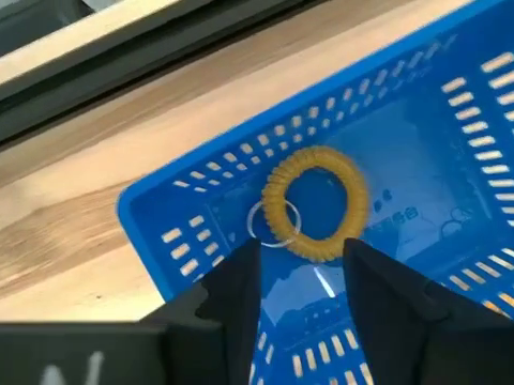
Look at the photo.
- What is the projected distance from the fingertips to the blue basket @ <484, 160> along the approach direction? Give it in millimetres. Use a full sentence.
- The blue basket @ <484, 160> lies ahead of the gripper tips, along the gripper axis, by 57 millimeters.
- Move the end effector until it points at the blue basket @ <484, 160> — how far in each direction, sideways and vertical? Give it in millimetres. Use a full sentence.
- Lining up the fingers on the blue basket @ <484, 160> means moving them 86 millimeters right and 17 millimeters up.
